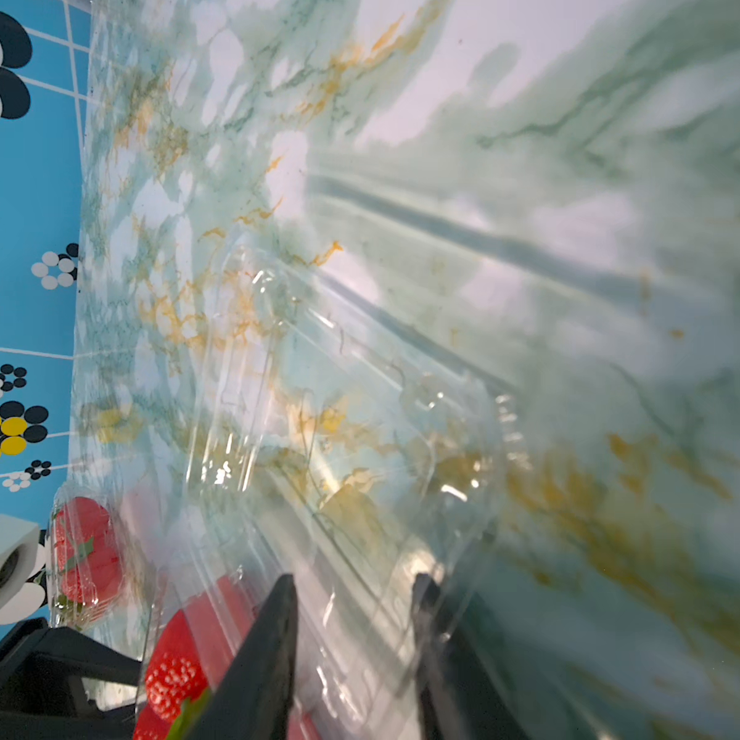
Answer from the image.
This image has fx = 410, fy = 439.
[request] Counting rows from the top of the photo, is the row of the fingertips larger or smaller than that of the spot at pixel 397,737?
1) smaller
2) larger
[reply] 1
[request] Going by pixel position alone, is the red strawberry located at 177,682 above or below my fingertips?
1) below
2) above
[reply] 1
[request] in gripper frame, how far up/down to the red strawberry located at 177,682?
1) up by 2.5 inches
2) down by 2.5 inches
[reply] 2
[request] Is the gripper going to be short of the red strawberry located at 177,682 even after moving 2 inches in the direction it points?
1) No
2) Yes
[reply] 1
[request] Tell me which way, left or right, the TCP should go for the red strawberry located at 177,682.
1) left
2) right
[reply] 1
